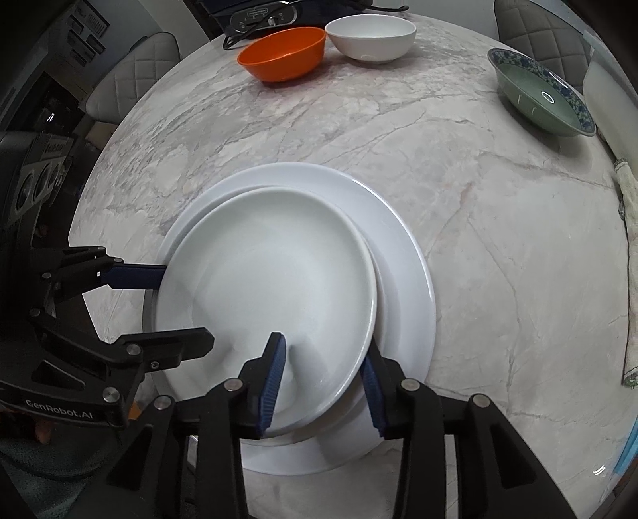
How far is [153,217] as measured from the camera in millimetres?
227

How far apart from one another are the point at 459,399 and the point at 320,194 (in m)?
0.168

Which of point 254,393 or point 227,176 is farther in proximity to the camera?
point 227,176

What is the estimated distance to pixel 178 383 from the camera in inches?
5.68

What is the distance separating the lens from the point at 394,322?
0.439 feet

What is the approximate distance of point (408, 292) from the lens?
0.435 feet

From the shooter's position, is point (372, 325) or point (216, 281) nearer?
point (372, 325)

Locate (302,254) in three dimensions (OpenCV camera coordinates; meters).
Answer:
(-0.011, -0.013, 0.144)

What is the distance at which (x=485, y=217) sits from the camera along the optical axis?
0.495 feet

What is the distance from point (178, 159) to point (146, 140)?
0.149m

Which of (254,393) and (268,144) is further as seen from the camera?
(268,144)

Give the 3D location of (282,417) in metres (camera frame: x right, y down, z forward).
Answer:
(-0.020, 0.073, 0.111)

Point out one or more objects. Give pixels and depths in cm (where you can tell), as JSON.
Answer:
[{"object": "cable", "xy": [250, 31]}, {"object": "green patterned bowl", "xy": [542, 92]}, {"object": "white cloth", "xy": [634, 247]}, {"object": "white bowl", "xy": [371, 37]}, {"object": "white deep plate", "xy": [270, 288], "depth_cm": 14.8}, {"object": "larger flat white plate", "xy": [402, 263], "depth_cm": 13.6}]

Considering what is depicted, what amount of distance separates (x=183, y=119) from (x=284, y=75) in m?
0.172

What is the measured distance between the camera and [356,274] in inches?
4.91

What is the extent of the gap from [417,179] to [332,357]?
143mm

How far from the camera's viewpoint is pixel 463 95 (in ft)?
0.581

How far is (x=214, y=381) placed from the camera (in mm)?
141
